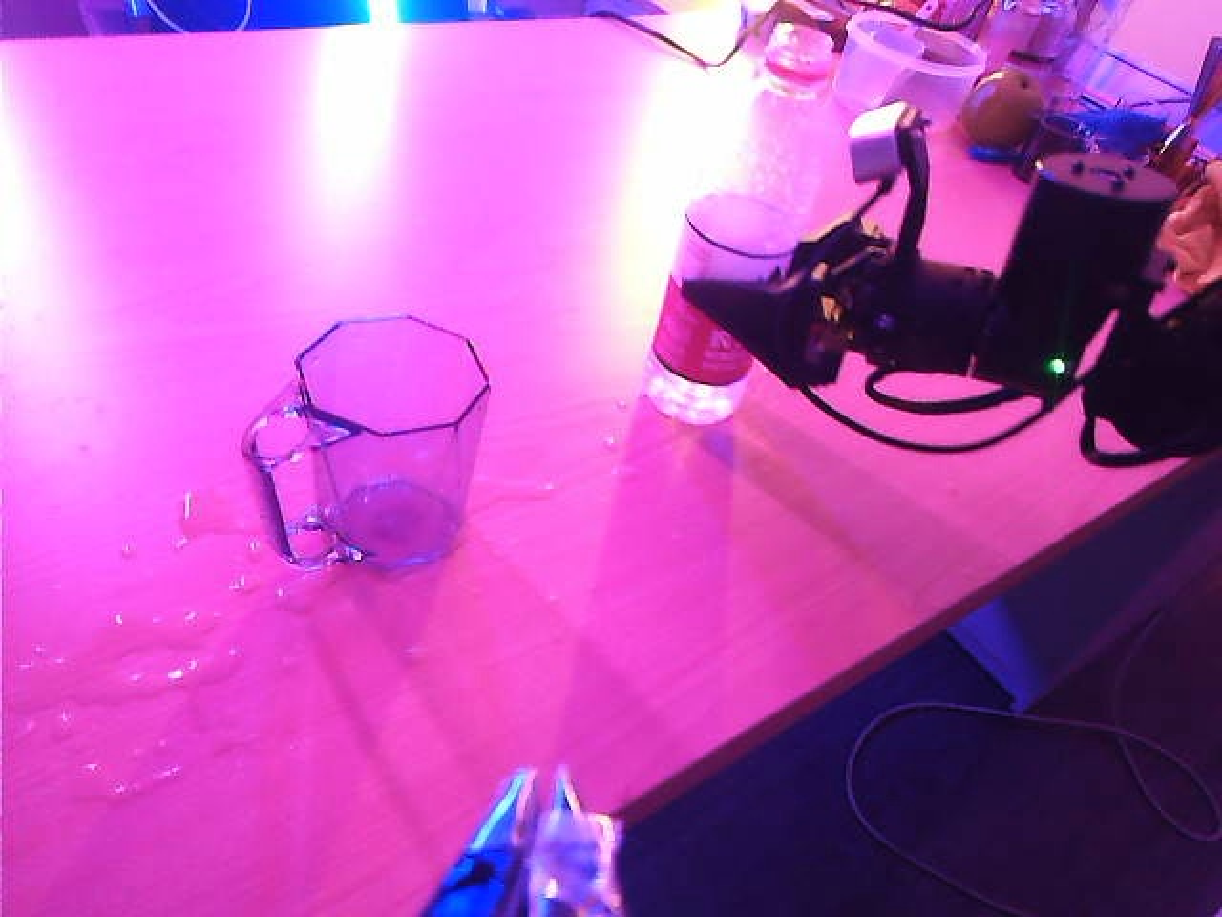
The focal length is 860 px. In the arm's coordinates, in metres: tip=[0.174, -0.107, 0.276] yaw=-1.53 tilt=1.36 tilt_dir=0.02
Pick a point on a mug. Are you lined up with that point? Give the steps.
Mug: pixel (367, 444)
Spot straight below the gripper: below the image
Offset right in the image ≈ -0.081 m
Offset up in the image ≈ 0.225 m
Image right, in the arm's axes = (cos(yaw), sin(yaw)) = (cos(-1.53), sin(-1.53)) = (0.041, -0.999)
Image up, in the arm's axes = (-sin(yaw), cos(yaw)) = (0.999, 0.041)
Move = offset right · image right + offset up · image up = -0.081 · (0.041, -0.999) + 0.225 · (0.999, 0.041) = (0.221, 0.090) m
New position = tip + move = (0.174, -0.107) + (0.221, 0.090) = (0.395, -0.017) m
Distance to move = √(0.221² + 0.090²) = 0.239 m
Lined up (within 0.02 m)? 0.239 ≥ 0.02, so no
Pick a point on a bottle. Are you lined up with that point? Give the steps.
Bottle: pixel (745, 228)
Spot straight below the gripper: below the image
Offset right in the image ≈ 0.080 m
Offset up in the image ≈ 0.377 m
Image right, in the arm's axes = (cos(yaw), sin(yaw)) = (cos(-1.53), sin(-1.53)) = (0.041, -0.999)
Image up, in the arm's axes = (-sin(yaw), cos(yaw)) = (0.999, 0.041)
Move = offset right · image right + offset up · image up = 0.080 · (0.041, -0.999) + 0.377 · (0.999, 0.041) = (0.380, -0.064) m
New position = tip + move = (0.174, -0.107) + (0.380, -0.064) = (0.554, -0.171) m
Distance to move = √(0.380² + (-0.064)²) = 0.385 m
Lined up (within 0.02 m)? 0.385 ≥ 0.02, so no
